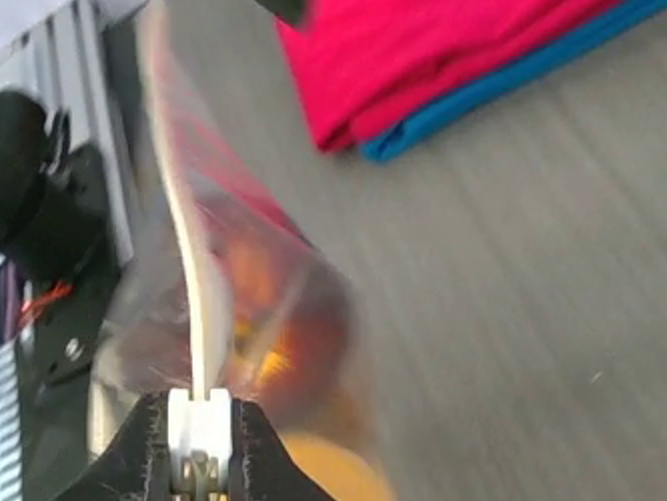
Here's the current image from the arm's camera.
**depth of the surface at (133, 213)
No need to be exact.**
Roughly 22 inches from the viewpoint.

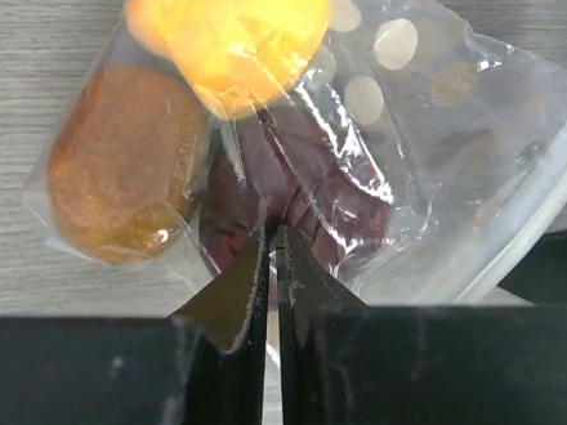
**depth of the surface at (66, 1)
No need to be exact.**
Roughly 7 inches from the viewpoint.

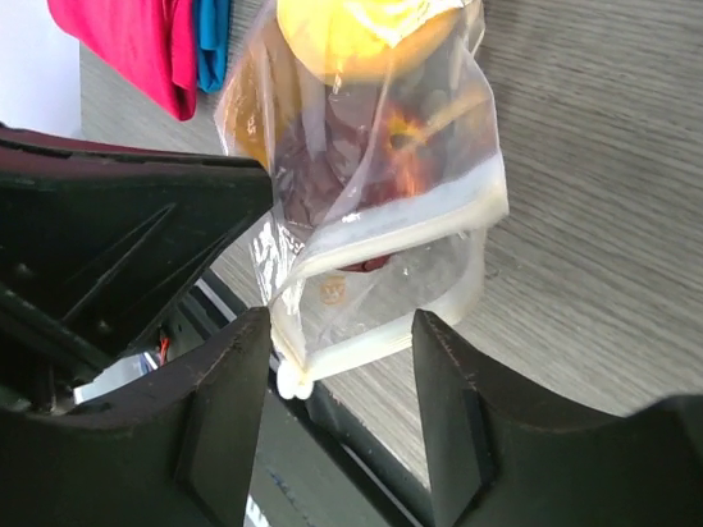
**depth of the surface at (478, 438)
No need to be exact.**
Roughly 3 inches from the viewpoint.

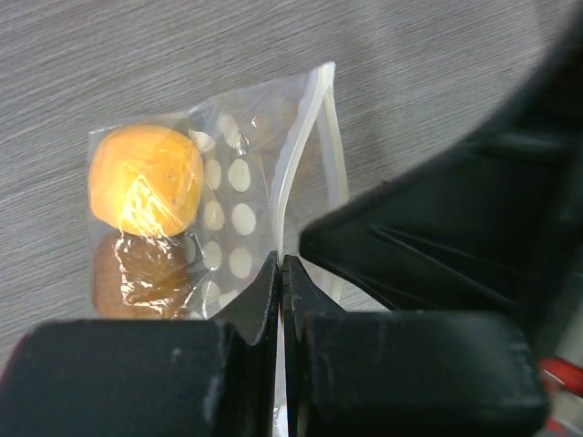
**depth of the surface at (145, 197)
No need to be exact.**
Roughly 7 inches from the viewpoint.

